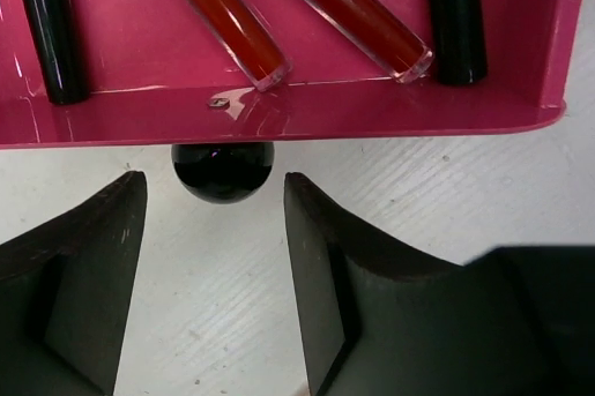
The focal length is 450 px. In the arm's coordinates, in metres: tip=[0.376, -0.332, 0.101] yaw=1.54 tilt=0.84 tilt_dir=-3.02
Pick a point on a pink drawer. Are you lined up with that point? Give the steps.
Pink drawer: at (239, 120)
Spot straight below the gripper: (212, 181)
Error right in the image: about 0.013 m
Error up in the image: about 0.021 m
Image right, in the arm's axes = (cos(yaw), sin(yaw)) = (cos(1.54), sin(1.54)) = (0.031, 1.000)
Image up, in the arm's axes = (-sin(yaw), cos(yaw)) = (-1.000, 0.031)
Move = error right * image right + error up * image up = 0.013 * (0.031, 1.000) + 0.021 * (-1.000, 0.031) = (-0.021, 0.014) m
Goal = tip + move = (0.376, -0.332) + (-0.021, 0.014) = (0.355, -0.318) m
Distance to move = sqrt((-0.021)^2 + 0.014^2) = 0.025 m
Lined up (within 0.02 m)? 0.025 >= 0.02, so no
